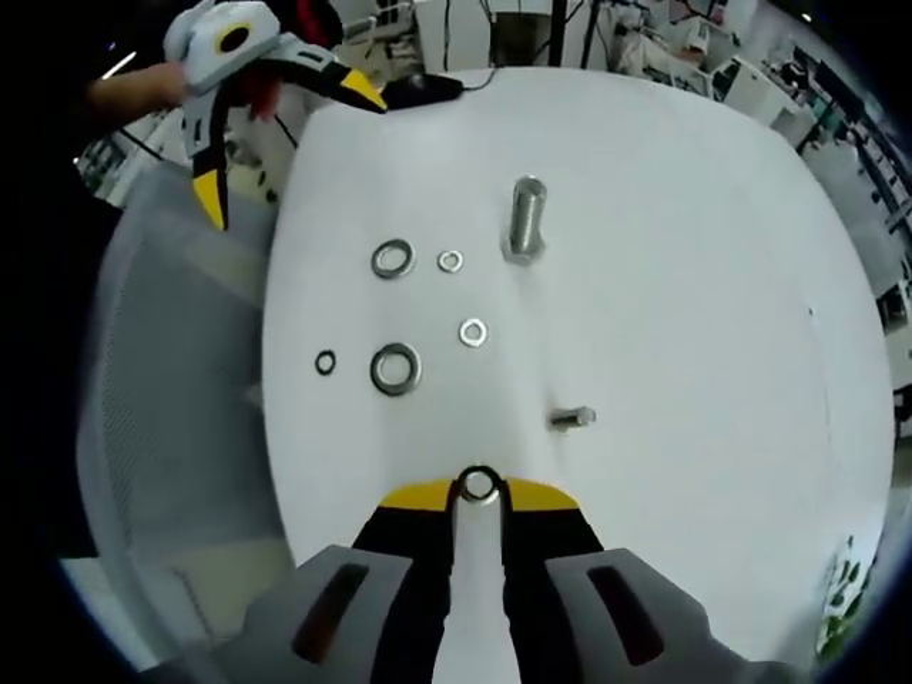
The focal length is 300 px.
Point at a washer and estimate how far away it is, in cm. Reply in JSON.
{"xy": [394, 349], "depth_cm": 19.9}
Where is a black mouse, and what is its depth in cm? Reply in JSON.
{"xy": [442, 91], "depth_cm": 27.1}
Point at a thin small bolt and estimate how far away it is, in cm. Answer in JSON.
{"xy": [562, 419], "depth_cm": 15.6}
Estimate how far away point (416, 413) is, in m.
0.187
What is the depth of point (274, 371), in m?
0.204
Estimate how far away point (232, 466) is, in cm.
17.9
